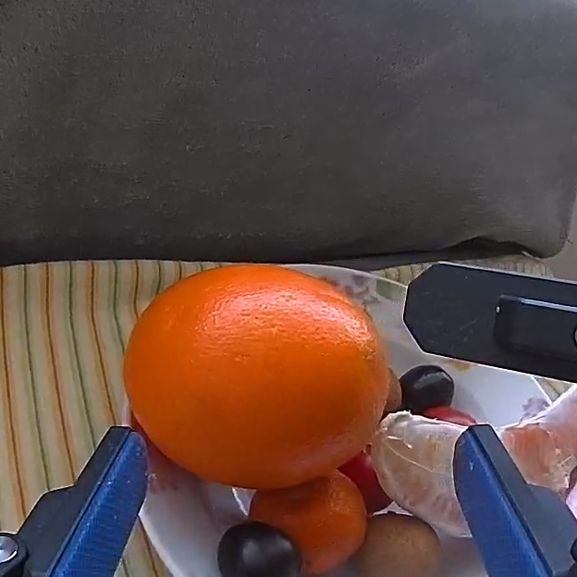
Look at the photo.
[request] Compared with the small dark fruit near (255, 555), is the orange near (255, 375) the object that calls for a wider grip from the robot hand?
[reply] yes
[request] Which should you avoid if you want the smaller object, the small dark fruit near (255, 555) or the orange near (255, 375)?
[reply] the orange
